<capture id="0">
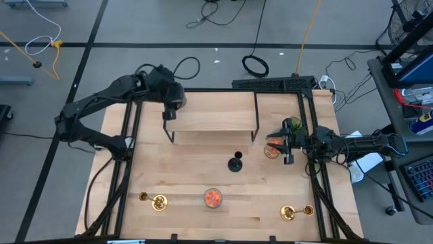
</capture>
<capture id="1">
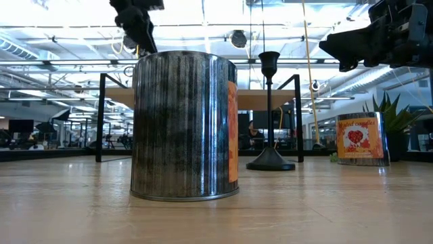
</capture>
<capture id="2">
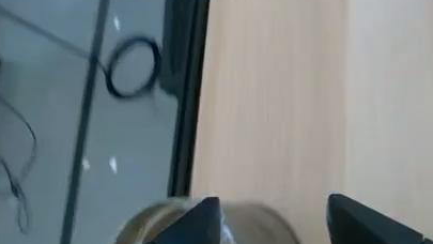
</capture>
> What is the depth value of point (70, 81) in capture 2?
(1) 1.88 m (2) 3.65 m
(1) 1.88 m
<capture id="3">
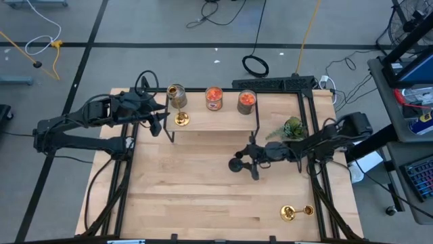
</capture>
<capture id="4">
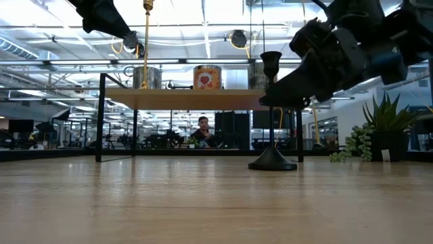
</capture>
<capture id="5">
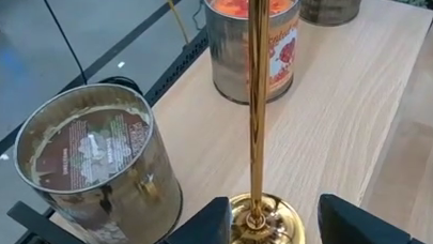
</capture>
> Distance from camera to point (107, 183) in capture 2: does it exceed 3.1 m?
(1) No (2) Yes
(1) No
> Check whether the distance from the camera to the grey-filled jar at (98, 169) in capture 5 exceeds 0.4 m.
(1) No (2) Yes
(1) No
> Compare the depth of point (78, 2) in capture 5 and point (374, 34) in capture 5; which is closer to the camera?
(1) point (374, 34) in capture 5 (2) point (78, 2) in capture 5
(1) point (374, 34) in capture 5
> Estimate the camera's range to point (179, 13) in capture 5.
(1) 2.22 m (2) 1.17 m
(1) 2.22 m
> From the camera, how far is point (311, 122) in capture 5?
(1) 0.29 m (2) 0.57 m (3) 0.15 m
(1) 0.29 m
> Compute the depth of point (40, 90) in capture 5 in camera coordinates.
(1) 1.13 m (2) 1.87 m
(2) 1.87 m
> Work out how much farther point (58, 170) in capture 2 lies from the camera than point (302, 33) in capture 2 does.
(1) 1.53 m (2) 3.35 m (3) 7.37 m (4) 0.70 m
(1) 1.53 m
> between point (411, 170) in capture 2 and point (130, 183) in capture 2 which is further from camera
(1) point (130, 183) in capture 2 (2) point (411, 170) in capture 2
(1) point (130, 183) in capture 2
